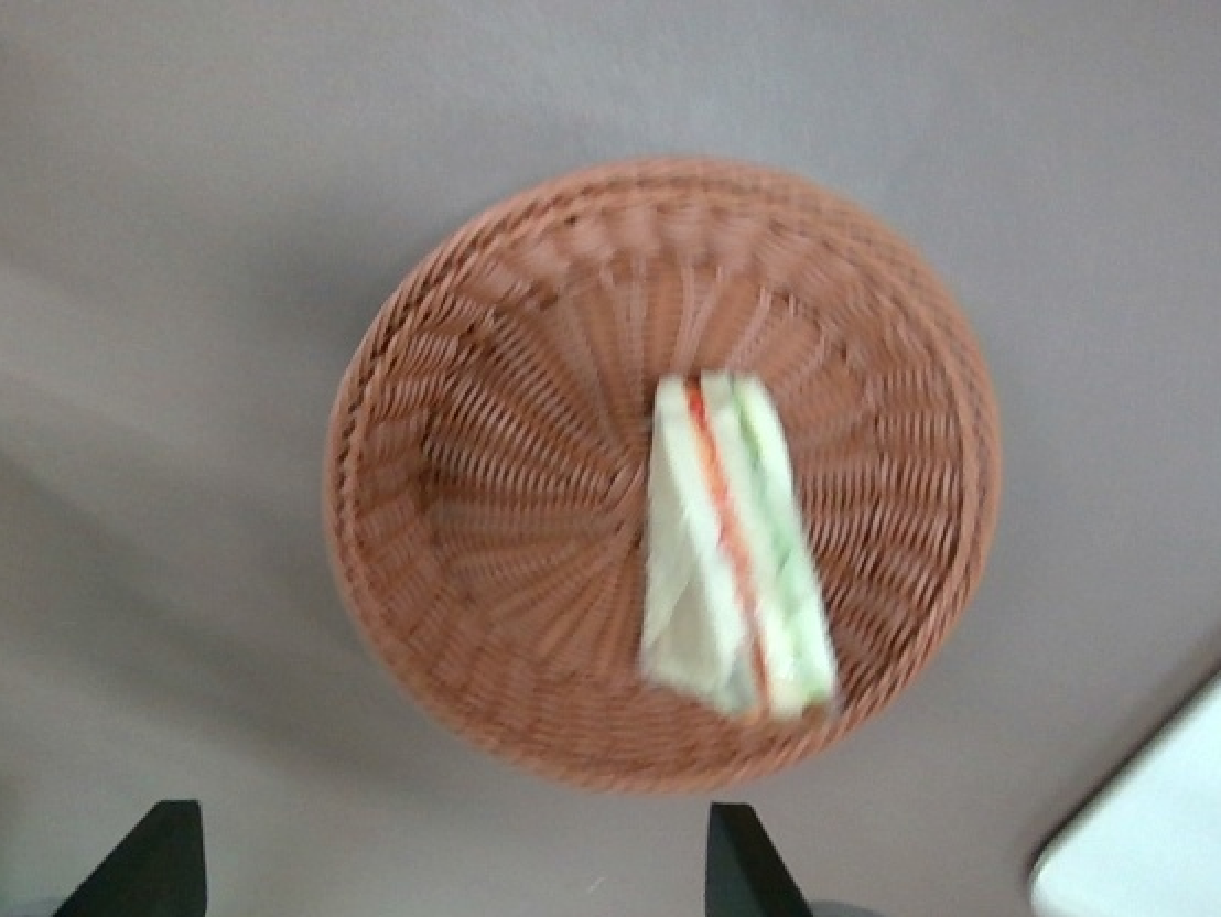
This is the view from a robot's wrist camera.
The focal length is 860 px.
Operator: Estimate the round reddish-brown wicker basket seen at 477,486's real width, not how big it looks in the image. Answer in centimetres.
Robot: Around 28.8 centimetres, I'd say.
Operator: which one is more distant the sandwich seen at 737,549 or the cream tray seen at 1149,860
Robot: The cream tray is more distant.
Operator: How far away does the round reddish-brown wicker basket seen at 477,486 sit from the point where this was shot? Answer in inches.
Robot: It's 16.6 inches away.
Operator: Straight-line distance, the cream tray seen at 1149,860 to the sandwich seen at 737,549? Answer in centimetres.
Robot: Roughly 35.8 centimetres in a straight line.
